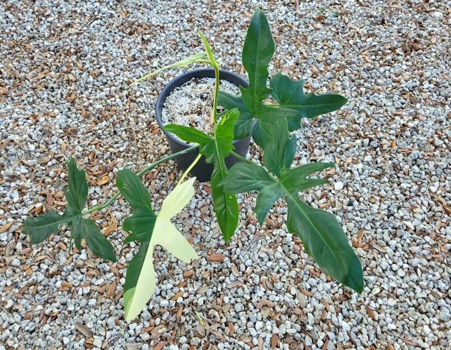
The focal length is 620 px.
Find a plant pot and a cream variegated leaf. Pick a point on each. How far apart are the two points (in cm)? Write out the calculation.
Plant pot: at (182, 145), depth ≈ 117.8 cm
Cream variegated leaf: at (151, 237), depth ≈ 86.2 cm
Gap in the image plane ≈ 14.3 cm
Depth gap = 117.8 - 86.2 = 31.6 cm
Total distance = sqrt(gap in the image plane^2 + depth gap^2) = sqrt(14.3^2 + 31.6^2) = 34.7 cm
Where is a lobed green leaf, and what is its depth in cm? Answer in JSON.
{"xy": [220, 169], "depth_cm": 101.6}
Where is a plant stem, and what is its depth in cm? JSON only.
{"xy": [140, 174], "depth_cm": 105.1}
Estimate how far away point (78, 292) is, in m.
1.185
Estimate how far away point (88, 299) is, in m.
1.181
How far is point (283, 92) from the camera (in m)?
1.097
